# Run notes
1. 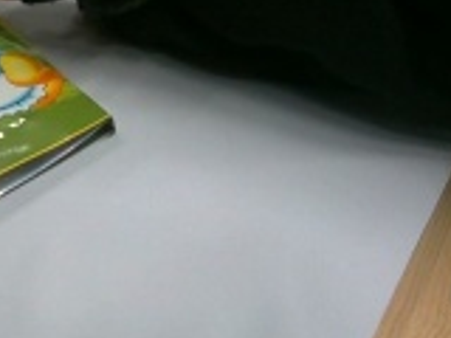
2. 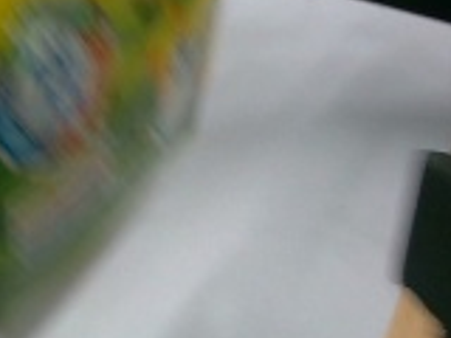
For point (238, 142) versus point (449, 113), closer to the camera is point (238, 142).
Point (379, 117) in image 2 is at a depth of 420 millimeters.
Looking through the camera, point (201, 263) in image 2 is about 295 millimeters away.
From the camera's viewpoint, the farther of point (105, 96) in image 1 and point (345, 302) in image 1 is point (105, 96) in image 1.
